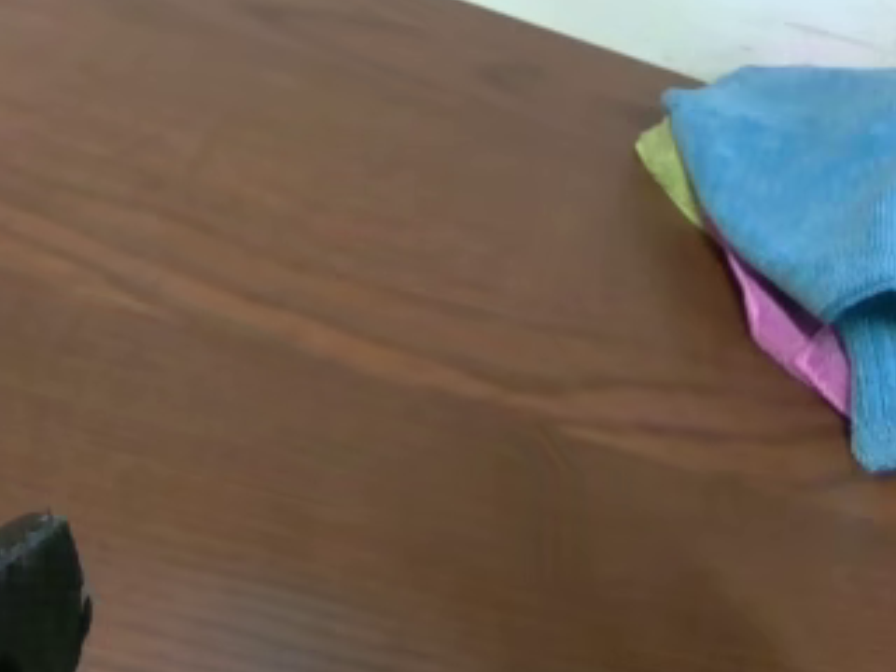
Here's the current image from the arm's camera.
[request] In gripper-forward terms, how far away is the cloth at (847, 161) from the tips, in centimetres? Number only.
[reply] 34.5
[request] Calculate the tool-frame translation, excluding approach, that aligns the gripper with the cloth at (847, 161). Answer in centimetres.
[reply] right by 16.1, down by 6.9
